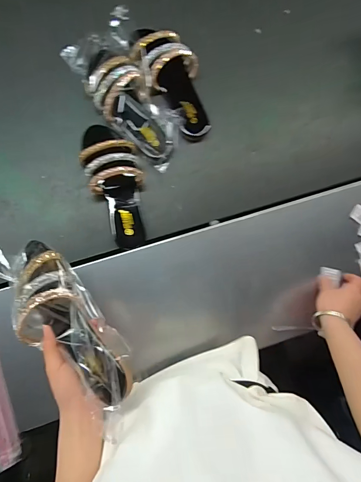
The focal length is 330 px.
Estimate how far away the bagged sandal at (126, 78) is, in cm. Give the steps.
Endpoints: (80, 40), (166, 170)
Actual span ≈ 29.9 cm
Span in the image = √((166 - 80)² + (170 - 40)²) = 156 px
Distance = focal length · actual span / span in the image = 330 · 29.9 / 156 = 63.2 cm
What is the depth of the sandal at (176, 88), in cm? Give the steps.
Endpoints: (147, 28), (201, 140)
Actual span ≈ 23.9 cm
Span in the image = √((201 - 147)² + (140 - 28)²) = 124 px
Distance = focal length · actual span / span in the image = 330 · 23.9 / 124 = 63.6 cm
